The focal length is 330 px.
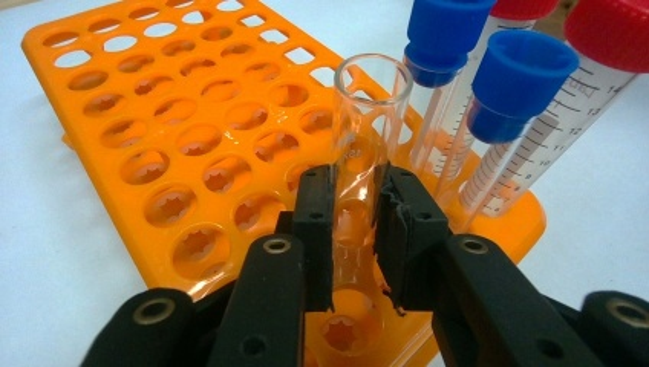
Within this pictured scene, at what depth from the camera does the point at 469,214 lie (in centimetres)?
10.2

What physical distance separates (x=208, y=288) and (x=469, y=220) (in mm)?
82

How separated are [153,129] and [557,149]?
0.14 m

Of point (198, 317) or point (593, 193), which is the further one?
point (593, 193)

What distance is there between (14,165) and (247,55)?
14.6cm

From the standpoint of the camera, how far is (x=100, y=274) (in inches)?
5.91

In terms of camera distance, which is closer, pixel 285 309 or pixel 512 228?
pixel 285 309

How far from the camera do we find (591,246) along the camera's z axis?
163 mm

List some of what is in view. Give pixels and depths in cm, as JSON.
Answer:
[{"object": "orange tube rack", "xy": [153, 115], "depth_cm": 14.2}]

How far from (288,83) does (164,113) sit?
57mm

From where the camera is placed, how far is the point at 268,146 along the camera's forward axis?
13.5 centimetres

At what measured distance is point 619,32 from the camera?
6.3cm

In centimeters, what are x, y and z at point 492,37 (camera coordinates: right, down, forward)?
(3.3, -2.9, 6.5)

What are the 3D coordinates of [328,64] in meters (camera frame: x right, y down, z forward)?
(0.002, -0.060, 0.166)

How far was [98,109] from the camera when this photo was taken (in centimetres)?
14.5

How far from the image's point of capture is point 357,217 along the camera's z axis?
3.42 inches

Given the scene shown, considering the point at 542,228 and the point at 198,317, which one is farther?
the point at 542,228

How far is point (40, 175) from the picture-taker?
7.16 inches
